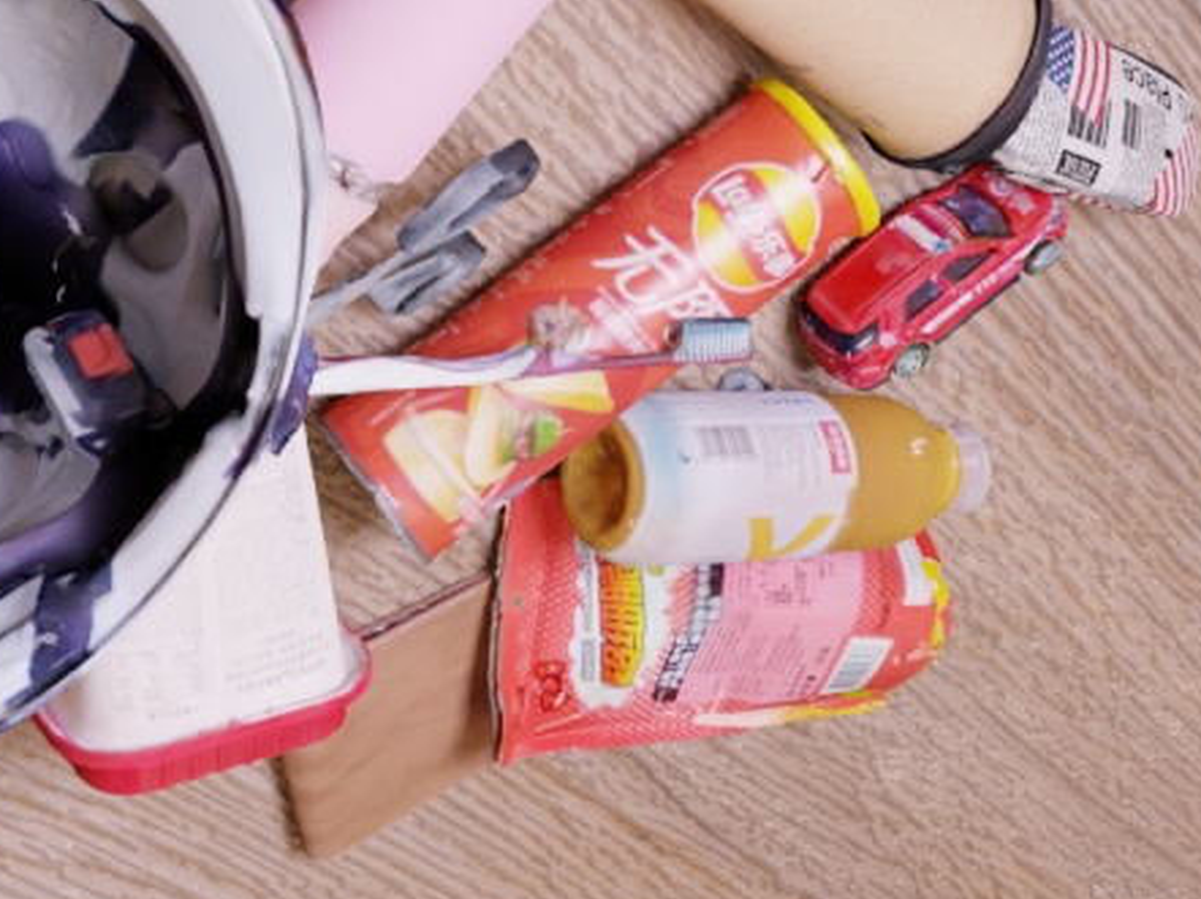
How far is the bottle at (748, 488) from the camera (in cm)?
100.1
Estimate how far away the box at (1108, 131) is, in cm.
100.9
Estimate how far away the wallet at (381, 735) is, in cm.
102.5
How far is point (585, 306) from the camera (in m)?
0.890
